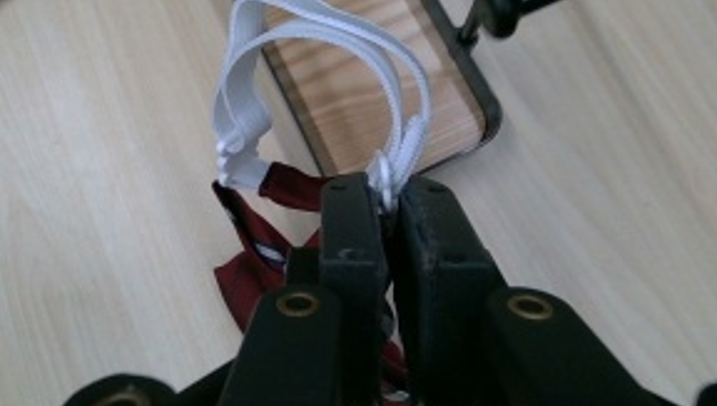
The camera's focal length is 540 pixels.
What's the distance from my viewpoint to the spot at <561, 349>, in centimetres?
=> 6.5 cm
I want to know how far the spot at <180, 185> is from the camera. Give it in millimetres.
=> 294 mm
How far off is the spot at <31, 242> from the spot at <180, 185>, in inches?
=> 3.4 in
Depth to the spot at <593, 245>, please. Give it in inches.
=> 12.0 in
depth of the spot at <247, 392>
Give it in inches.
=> 2.3 in
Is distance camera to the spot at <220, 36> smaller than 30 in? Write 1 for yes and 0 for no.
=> 1
